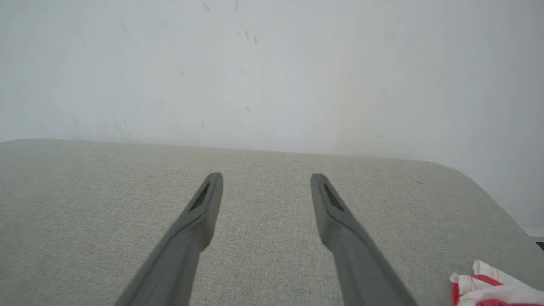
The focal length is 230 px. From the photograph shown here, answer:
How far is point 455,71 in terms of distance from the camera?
453mm

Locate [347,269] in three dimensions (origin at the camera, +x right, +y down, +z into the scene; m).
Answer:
(0.022, 0.035, 0.067)

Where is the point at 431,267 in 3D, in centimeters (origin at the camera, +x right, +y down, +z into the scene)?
(16.4, 11.7, 22.5)

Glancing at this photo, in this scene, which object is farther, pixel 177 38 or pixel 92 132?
pixel 92 132

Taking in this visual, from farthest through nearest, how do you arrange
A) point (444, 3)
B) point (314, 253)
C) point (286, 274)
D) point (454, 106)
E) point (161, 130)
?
point (161, 130), point (454, 106), point (444, 3), point (314, 253), point (286, 274)

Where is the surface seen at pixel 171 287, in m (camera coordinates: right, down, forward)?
(-0.026, 0.035, 0.057)

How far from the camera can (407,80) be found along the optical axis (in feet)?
1.562

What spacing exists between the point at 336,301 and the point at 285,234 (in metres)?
0.085

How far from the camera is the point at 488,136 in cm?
49.8

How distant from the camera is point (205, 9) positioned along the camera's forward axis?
1.557ft

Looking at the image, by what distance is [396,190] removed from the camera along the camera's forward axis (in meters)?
0.340

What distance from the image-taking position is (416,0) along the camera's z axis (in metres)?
0.414

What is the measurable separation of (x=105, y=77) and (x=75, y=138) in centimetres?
26.8

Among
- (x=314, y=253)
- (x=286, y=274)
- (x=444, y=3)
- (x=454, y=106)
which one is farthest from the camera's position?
(x=454, y=106)

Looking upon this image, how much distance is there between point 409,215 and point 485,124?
0.371m

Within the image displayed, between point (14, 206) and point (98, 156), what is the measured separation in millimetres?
155

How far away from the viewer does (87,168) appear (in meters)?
0.385

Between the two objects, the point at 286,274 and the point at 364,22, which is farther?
the point at 364,22

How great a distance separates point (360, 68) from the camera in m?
0.480

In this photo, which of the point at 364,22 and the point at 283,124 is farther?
the point at 283,124

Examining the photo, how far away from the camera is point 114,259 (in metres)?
0.224

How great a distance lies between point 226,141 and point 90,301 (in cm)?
45.8

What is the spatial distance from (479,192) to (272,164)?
334 millimetres
